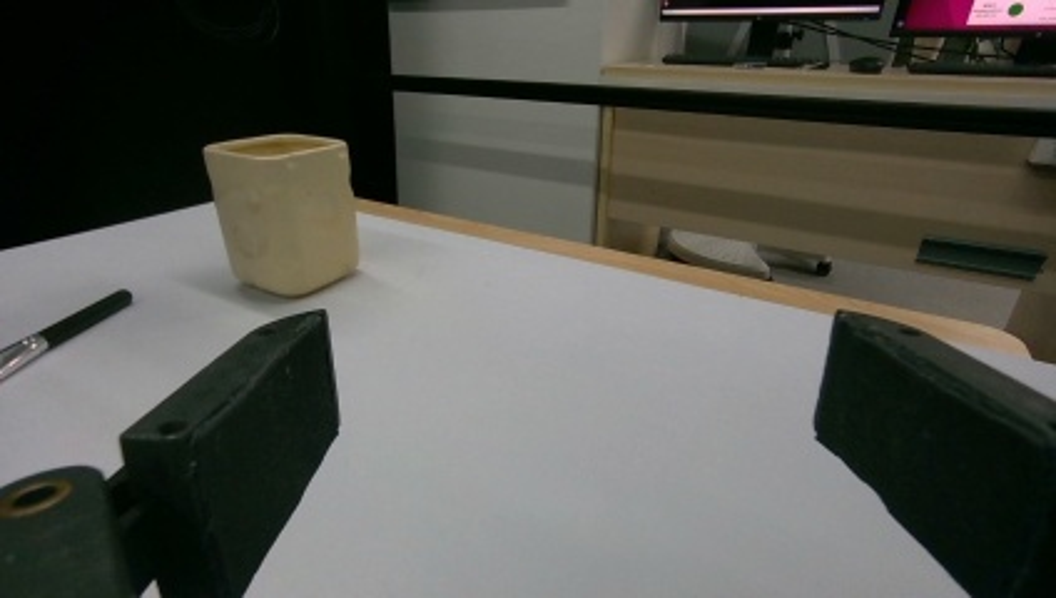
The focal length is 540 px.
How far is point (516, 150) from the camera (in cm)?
163.8
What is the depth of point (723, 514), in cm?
22.8
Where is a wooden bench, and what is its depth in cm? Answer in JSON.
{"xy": [808, 138], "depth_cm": 127.2}
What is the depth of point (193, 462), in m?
0.058
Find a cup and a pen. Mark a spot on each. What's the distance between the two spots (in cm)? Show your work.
Cup: pixel (285, 213), depth ≈ 38.1 cm
Pen: pixel (63, 332), depth ≈ 35.2 cm
Offset across the image ≈ 15.7 cm
Depth offset = 38.1 - 35.2 = 2.9 cm
Straight-line distance = √(offset across the image² + depth offset²) = √(15.7² + 2.9²) = 16.0 cm
